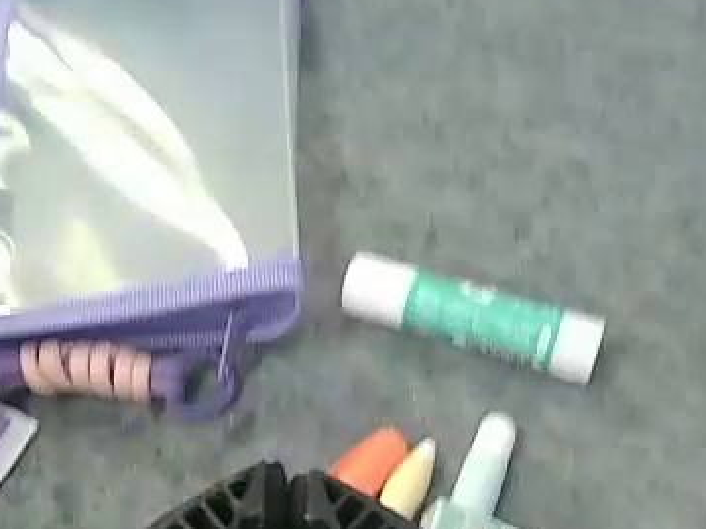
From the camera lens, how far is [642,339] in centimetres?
28.7

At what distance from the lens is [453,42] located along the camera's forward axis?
401 millimetres

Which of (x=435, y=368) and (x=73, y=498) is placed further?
(x=435, y=368)

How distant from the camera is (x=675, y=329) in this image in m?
0.29

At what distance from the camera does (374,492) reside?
242 millimetres

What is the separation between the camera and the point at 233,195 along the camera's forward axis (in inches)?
13.23

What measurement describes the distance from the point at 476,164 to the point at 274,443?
0.468ft

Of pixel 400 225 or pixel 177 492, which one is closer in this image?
pixel 177 492

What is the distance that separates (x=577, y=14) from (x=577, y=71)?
44 millimetres

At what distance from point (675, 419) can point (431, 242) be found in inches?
4.04

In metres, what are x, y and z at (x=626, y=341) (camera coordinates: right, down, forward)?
(0.089, 0.025, 0.286)

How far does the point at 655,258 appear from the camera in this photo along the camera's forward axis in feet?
1.02

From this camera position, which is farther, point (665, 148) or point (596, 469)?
point (665, 148)

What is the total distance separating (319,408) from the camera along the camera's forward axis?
0.27 metres

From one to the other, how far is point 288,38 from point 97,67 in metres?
0.08

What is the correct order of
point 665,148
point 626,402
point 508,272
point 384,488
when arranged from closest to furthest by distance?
point 384,488, point 626,402, point 508,272, point 665,148

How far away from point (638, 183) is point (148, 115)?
19.6 centimetres

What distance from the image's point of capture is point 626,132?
14.06 inches

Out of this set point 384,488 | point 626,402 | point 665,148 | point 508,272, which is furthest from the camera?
point 665,148

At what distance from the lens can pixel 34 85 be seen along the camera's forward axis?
38.2cm

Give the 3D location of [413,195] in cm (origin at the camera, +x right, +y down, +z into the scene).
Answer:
(2.3, -2.6, 33.5)

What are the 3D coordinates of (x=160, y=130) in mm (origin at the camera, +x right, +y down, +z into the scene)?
(-78, -54, 362)

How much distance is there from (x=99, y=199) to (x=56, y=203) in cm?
1.6
